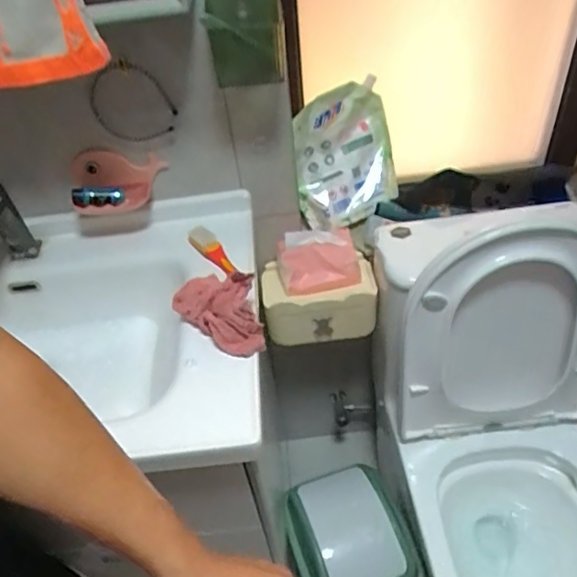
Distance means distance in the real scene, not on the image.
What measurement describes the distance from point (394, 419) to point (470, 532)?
0.955 ft

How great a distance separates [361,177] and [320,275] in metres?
0.24

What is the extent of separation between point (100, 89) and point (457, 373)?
778 millimetres

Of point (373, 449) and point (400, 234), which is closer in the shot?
point (400, 234)

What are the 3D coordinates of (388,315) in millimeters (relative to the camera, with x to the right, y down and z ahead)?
(184, 50, 969)

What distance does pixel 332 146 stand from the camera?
1037 mm

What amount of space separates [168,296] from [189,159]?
9.54 inches

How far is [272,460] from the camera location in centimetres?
125.7

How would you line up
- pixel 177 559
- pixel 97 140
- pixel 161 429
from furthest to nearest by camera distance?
pixel 97 140
pixel 161 429
pixel 177 559

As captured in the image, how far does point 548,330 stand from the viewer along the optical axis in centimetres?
91.7

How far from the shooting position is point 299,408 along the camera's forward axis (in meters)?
1.46

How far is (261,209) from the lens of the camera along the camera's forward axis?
98.4 centimetres

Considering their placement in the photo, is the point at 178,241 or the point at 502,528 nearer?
the point at 178,241

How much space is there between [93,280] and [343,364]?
673 mm

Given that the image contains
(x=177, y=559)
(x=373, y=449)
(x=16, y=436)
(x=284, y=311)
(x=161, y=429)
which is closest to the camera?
(x=16, y=436)

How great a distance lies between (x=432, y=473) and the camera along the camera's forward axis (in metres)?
1.07

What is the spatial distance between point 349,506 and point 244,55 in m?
0.83

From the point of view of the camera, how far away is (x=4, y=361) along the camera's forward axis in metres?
0.38

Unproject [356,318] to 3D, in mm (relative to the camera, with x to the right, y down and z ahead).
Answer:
(131, 57, 1013)

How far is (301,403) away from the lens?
57.15 inches

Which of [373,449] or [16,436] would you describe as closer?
[16,436]

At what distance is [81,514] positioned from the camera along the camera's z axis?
401 mm

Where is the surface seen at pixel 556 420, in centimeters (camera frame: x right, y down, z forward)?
(53.8, 26.6, 106.1)
